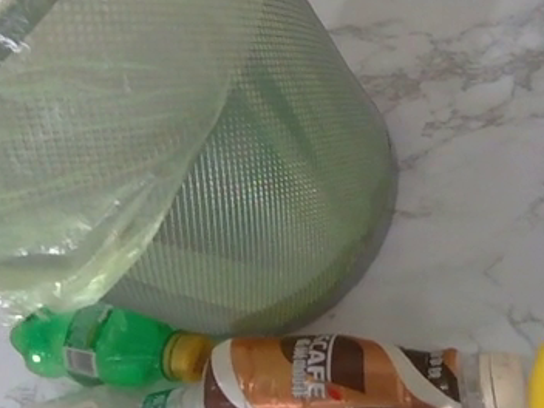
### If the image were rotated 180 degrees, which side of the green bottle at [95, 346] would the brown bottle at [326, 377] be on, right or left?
left

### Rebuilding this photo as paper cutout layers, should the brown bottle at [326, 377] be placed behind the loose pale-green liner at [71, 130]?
yes

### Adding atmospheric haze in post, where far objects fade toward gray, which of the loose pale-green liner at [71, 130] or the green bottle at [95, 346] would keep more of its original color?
the loose pale-green liner

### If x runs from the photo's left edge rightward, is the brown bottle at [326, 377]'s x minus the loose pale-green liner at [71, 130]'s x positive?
yes

